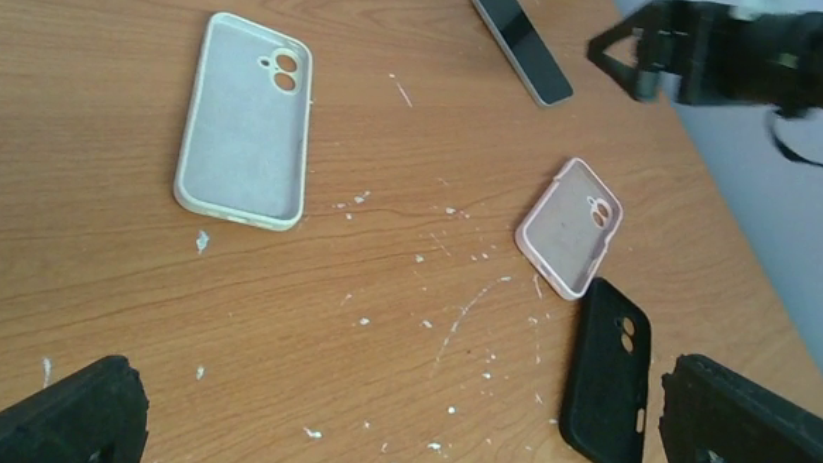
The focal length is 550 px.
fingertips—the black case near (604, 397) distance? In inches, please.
15.3
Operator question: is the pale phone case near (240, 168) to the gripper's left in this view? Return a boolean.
true
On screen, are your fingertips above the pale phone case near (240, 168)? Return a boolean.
false
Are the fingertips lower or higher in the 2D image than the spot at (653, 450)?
higher
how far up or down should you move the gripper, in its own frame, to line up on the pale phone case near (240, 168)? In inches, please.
down: 2.3
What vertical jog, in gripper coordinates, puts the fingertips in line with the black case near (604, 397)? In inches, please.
down: 10.0
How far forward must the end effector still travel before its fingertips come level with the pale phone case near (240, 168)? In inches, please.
9.4
